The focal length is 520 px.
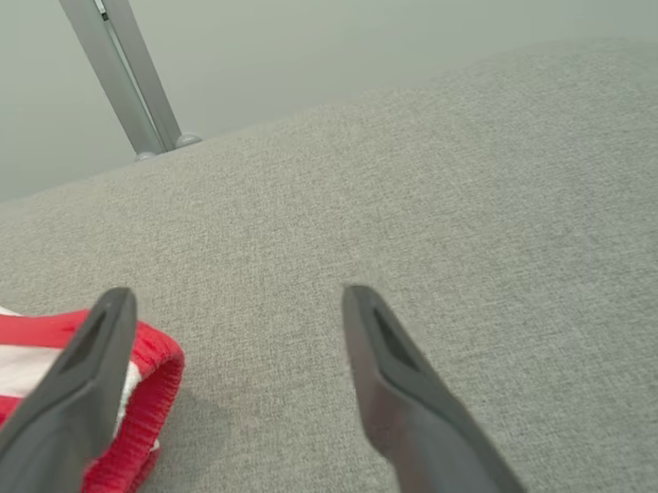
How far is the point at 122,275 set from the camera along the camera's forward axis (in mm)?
263

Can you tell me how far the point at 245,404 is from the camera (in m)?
0.195

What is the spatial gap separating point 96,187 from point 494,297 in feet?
0.927

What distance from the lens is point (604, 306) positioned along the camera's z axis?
0.211m

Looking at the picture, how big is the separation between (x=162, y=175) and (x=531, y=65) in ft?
0.831

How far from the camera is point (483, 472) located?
7.2cm

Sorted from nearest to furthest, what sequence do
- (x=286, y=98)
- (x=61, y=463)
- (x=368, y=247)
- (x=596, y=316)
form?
(x=61, y=463)
(x=596, y=316)
(x=368, y=247)
(x=286, y=98)

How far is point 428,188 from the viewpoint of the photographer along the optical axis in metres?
0.281

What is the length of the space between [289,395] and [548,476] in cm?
8.5

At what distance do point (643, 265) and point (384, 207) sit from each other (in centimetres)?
10.7

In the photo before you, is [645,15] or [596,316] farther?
[645,15]

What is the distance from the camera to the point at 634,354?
194mm

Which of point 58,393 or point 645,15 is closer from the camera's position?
point 58,393

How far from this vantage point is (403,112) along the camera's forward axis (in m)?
0.354

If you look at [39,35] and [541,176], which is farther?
[39,35]

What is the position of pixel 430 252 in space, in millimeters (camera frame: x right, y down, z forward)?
(43, 3, 243)

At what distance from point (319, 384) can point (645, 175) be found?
0.589 ft

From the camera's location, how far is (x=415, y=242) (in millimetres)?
250

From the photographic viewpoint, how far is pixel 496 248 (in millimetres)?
240

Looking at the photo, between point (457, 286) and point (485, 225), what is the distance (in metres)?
0.041

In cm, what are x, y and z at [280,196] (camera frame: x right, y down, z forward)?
(-2.7, -2.8, 29.6)

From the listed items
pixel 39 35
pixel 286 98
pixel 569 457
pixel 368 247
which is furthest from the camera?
pixel 286 98

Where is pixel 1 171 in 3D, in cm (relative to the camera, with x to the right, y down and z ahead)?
(-42.5, -10.1, 61.4)
